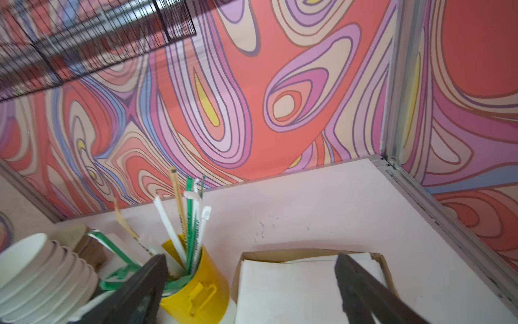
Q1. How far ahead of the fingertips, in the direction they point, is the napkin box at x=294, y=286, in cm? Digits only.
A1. 10.0

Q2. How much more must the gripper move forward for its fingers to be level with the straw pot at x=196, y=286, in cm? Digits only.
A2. 8.5

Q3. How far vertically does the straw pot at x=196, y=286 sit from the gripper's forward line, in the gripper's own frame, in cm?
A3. down 16.0

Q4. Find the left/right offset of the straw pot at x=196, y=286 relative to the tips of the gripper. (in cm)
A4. left 7.3

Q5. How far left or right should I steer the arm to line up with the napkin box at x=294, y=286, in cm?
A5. right 6.4

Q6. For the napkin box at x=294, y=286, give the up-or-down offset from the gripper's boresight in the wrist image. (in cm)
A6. down 18.5

